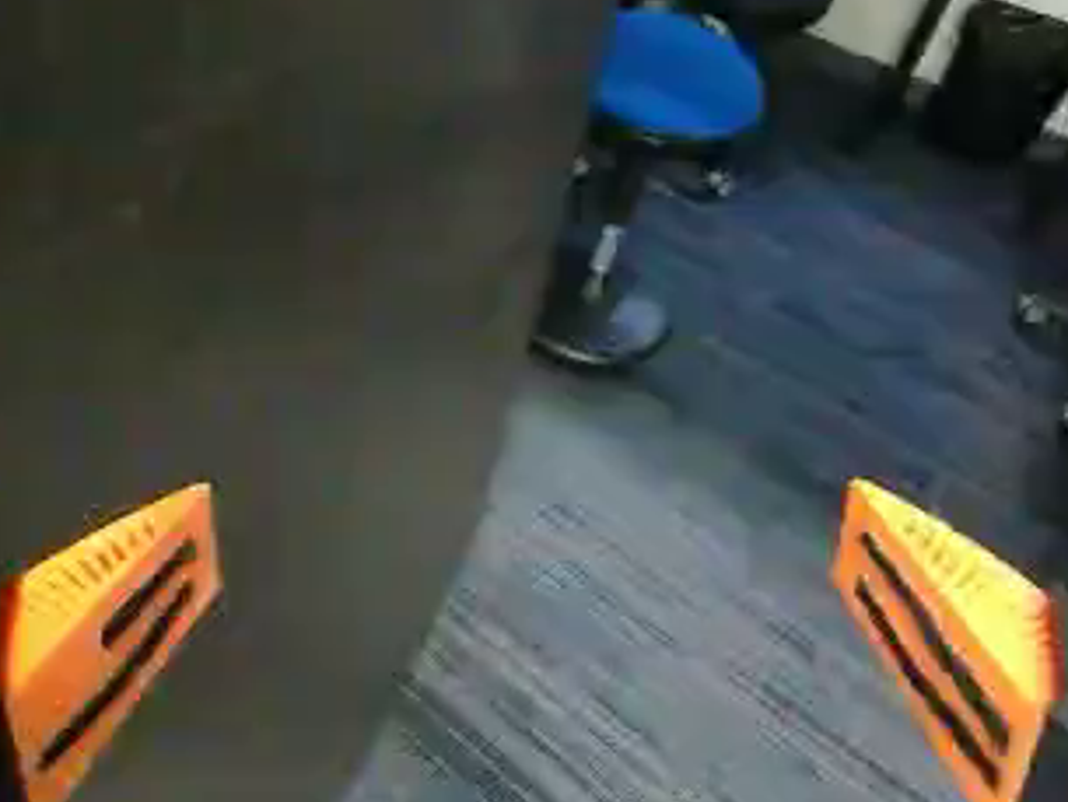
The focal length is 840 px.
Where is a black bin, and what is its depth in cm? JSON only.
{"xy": [1010, 85], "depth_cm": 240.1}
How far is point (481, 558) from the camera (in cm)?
120.4
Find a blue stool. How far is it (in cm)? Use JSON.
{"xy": [677, 78], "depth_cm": 125.8}
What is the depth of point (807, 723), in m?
1.104
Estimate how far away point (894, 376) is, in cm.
168.6
